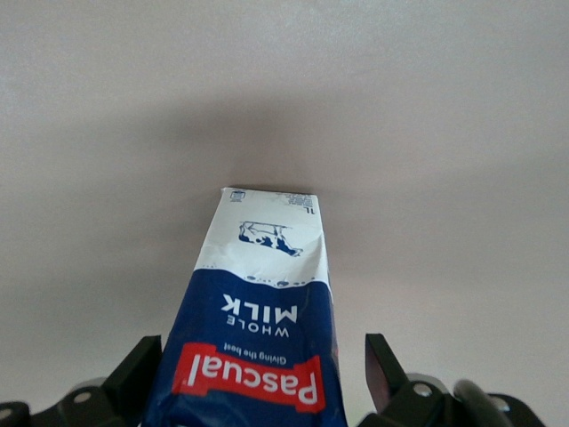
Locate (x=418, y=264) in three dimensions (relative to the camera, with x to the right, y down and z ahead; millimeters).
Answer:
(114, 43, 297)

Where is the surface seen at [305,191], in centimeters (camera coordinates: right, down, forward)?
(1.5, -1.8, 26.9)

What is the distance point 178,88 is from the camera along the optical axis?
237mm

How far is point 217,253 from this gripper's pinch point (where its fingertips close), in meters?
0.05

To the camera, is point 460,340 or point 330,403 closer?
point 330,403

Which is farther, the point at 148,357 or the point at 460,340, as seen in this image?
the point at 460,340

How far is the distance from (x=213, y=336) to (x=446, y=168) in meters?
0.21

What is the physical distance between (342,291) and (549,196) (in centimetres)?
18.3

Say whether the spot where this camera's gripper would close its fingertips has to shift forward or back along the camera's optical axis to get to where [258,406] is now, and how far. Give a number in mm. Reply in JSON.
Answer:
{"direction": "back", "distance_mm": 53}

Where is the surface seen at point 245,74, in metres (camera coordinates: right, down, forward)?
(-0.028, -0.095, 0.233)

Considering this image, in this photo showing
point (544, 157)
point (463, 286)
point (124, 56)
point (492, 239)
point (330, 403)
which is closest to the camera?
point (330, 403)

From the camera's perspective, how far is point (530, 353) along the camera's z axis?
34.1 cm

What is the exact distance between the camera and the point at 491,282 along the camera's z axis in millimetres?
304

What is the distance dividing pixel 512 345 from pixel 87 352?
424 millimetres

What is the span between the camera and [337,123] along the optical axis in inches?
9.70

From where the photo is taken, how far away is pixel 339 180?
10.42 inches

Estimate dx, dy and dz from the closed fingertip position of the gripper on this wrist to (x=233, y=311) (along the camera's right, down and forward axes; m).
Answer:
(-0.012, -0.019, -0.018)

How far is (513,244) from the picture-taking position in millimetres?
288

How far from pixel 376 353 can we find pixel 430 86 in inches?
7.41

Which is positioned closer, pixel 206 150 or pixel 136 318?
pixel 206 150

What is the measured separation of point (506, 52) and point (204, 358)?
0.26m

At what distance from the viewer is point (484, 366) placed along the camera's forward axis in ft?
1.14

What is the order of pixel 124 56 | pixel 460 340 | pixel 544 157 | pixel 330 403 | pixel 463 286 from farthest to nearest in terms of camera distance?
pixel 460 340 → pixel 463 286 → pixel 544 157 → pixel 124 56 → pixel 330 403

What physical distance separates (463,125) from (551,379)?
300 mm

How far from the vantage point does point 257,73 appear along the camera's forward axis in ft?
0.76

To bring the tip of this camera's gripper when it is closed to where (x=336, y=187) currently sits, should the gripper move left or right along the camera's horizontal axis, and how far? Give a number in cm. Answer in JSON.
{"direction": "right", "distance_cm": 4.9}

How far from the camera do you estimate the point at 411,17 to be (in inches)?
8.56
